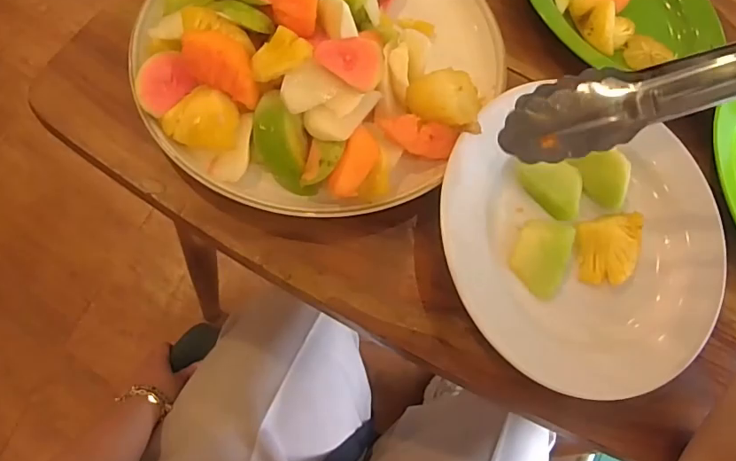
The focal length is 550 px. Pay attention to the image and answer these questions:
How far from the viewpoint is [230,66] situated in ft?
0.981

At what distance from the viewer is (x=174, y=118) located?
12.13 inches

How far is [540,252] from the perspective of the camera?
1.067 ft

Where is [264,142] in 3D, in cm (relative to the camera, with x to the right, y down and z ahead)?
(-6.0, -5.0, 31.1)

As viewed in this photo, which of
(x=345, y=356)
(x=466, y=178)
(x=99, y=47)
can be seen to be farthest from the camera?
(x=345, y=356)

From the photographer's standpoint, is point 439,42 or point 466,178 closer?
point 466,178

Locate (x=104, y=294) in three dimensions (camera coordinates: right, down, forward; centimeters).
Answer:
(-53.9, 14.5, 102.7)

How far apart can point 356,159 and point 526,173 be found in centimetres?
12.3

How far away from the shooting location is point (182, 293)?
104.2cm

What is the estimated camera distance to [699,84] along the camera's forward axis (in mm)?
229

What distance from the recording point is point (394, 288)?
325mm

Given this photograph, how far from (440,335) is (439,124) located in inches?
5.01

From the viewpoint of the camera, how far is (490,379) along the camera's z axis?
31.6 centimetres

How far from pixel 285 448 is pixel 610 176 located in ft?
1.134

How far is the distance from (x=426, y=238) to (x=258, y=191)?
108 millimetres

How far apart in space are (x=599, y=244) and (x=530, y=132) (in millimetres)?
114

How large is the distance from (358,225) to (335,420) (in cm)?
25.7

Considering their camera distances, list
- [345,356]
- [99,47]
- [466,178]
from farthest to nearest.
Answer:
[345,356] > [99,47] > [466,178]

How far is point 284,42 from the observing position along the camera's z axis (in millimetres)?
294

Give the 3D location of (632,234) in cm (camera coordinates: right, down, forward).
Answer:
(18.1, 0.7, 34.3)

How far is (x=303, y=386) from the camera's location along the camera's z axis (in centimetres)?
49.9

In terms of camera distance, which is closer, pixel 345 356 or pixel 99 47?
pixel 99 47
